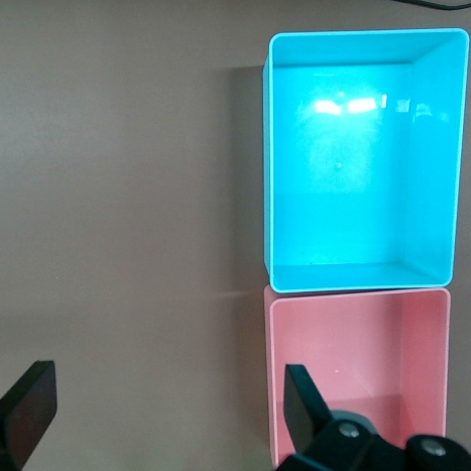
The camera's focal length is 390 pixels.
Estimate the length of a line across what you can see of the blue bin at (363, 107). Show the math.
Physical size ≈ 31.7 cm
Edges: (365, 31), (368, 288)
Apparent size = √((368 - 365)² + (288 - 31)²) = 257 px
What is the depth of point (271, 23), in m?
0.553
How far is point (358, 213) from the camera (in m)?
0.594
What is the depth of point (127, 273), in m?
0.604
